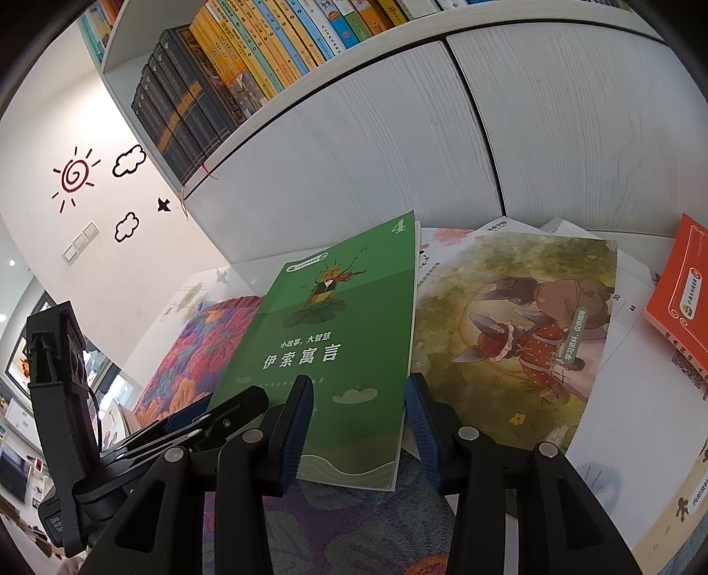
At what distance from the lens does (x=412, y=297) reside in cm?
16.9

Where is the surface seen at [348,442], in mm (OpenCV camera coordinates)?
(-4, 63, 122)

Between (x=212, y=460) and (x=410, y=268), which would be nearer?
(x=212, y=460)

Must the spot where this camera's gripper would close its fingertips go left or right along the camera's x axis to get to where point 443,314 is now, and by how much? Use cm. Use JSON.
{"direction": "right", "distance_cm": 4.9}

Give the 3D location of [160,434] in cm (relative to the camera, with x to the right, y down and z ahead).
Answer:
(-14.7, 9.1, 15.1)

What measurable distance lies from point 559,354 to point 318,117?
0.258m

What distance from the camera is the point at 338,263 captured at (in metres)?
0.252

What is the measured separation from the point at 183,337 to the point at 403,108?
1.301 feet

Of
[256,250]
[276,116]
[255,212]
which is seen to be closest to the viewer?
[276,116]

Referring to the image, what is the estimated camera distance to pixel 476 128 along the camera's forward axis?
15.8 centimetres

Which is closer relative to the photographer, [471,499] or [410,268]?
[471,499]

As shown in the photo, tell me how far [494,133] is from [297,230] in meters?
0.265

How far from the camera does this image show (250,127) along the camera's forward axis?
0.236 metres

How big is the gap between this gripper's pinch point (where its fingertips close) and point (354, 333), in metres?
0.050

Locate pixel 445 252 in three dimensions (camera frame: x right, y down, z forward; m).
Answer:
(0.068, -0.046, 0.196)

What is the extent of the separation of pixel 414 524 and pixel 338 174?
11.21 inches

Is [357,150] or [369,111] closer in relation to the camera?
[369,111]

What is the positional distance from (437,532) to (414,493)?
0.072 feet

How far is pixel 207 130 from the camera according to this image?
0.275 meters

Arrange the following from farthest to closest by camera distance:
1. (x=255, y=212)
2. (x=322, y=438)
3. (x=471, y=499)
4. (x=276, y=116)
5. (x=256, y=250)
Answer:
(x=256, y=250) → (x=255, y=212) → (x=276, y=116) → (x=322, y=438) → (x=471, y=499)

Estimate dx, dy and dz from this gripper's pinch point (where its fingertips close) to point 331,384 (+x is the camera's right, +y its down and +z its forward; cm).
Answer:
(-1.5, 0.4, 2.3)

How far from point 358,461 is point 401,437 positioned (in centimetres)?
2.3

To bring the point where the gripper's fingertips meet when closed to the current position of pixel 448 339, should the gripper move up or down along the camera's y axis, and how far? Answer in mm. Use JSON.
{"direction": "up", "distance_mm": 22}

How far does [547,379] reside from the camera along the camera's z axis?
0.093 m

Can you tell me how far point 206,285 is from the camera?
518mm

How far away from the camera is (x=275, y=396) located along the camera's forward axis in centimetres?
16.7

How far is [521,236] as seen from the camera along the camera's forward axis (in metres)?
0.166
